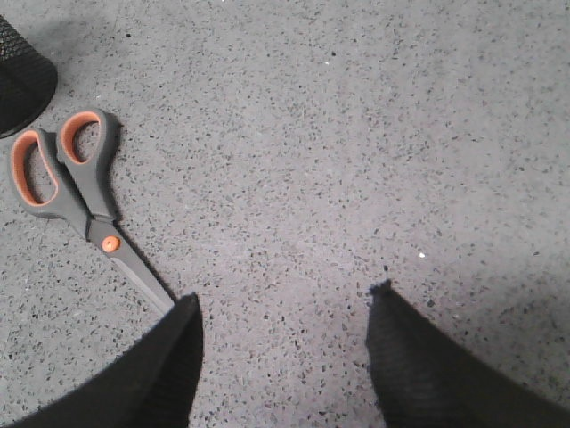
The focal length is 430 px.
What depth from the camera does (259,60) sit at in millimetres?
312

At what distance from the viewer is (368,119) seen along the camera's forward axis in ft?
0.885

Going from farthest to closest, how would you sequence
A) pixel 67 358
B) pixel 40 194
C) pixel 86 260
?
pixel 40 194, pixel 86 260, pixel 67 358

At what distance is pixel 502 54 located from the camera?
0.884ft

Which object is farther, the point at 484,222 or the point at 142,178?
the point at 142,178

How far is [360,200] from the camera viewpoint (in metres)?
0.247

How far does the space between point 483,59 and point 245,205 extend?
172mm

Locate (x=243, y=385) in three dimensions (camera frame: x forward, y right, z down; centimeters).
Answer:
(21.8, -2.2, 9.0)

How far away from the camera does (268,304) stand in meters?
0.233

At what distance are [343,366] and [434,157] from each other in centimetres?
12.5

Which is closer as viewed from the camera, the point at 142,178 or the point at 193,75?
the point at 142,178

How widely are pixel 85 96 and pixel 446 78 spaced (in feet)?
0.850

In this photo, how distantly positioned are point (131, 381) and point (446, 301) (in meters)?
0.175

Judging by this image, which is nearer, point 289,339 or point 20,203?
point 289,339

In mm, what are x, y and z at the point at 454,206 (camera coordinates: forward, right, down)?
(234, 89, 1)

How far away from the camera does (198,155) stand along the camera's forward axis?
0.286m

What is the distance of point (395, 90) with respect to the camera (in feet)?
0.901

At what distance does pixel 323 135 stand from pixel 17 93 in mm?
228

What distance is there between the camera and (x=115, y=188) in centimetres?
28.9

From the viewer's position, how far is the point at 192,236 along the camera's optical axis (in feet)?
0.855

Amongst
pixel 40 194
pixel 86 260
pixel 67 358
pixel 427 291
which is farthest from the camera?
pixel 40 194

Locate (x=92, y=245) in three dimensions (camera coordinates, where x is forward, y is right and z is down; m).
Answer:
(0.274, -0.122, 0.025)

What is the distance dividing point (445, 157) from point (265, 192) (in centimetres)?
10.6
